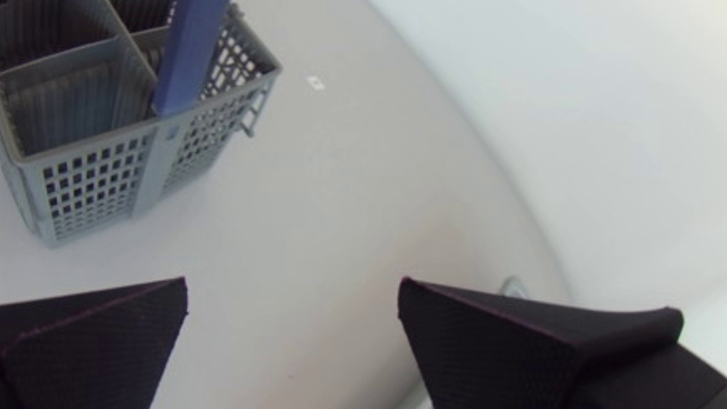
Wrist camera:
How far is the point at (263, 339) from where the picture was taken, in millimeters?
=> 247 millimeters
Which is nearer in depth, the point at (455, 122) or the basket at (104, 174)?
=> the basket at (104, 174)
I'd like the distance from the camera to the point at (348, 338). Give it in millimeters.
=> 291 millimeters
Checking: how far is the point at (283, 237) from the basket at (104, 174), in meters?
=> 0.160 meters
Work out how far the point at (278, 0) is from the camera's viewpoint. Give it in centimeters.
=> 44.1 centimeters
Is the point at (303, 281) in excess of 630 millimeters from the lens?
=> no
